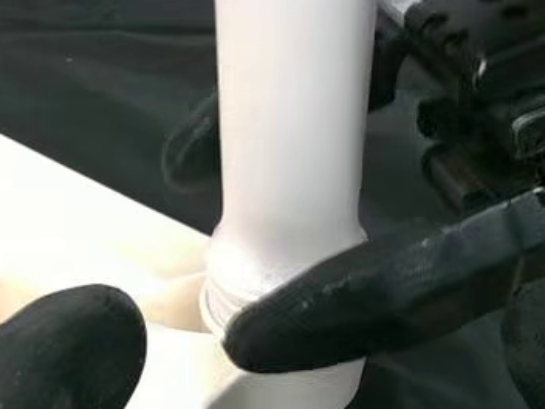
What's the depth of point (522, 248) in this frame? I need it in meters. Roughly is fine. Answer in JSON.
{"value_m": 0.12}
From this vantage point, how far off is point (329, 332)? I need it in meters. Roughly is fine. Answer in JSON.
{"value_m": 0.12}
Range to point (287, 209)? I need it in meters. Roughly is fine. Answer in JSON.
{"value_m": 0.15}
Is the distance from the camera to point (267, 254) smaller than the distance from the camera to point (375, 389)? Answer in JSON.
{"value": true}
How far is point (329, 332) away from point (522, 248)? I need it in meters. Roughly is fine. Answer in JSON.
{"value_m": 0.04}
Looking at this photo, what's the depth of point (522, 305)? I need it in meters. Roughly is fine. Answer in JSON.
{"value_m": 0.09}
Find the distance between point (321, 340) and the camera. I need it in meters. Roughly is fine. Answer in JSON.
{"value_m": 0.12}
